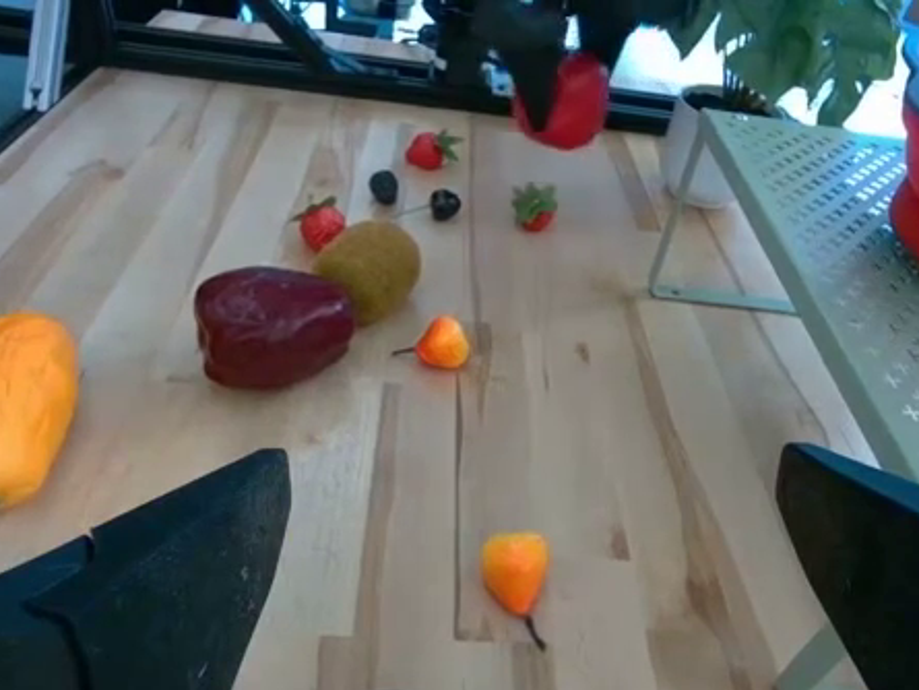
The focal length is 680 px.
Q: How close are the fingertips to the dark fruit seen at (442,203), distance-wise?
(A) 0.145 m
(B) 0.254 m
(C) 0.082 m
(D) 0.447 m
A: D
